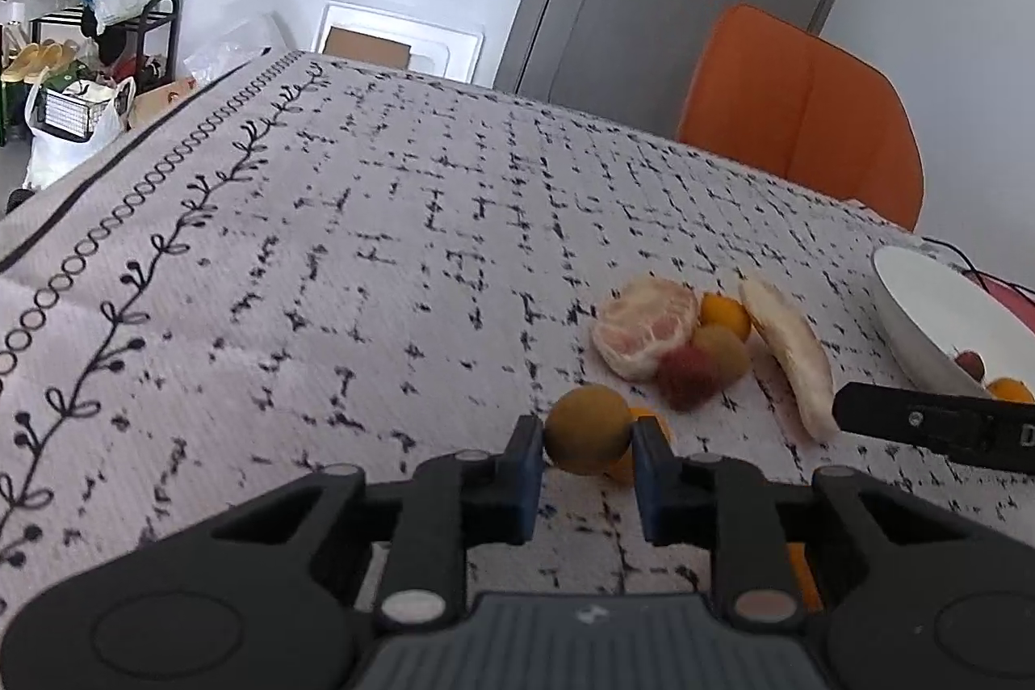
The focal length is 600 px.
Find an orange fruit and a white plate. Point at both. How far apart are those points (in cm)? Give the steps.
Orange fruit: pixel (724, 312), depth ≈ 27.3 cm
White plate: pixel (935, 315), depth ≈ 40.0 cm
Gap in the image plane ≈ 19.8 cm
Depth gap = 40.0 - 27.3 = 12.7 cm
Distance = sqrt(gap in the image plane^2 + depth gap^2) = sqrt(19.8^2 + 12.7^2) = 23.5 cm
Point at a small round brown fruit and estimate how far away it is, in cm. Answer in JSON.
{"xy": [589, 425], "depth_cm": 13.8}
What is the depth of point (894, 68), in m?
1.338
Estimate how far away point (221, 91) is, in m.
0.320
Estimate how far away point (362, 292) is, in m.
0.217
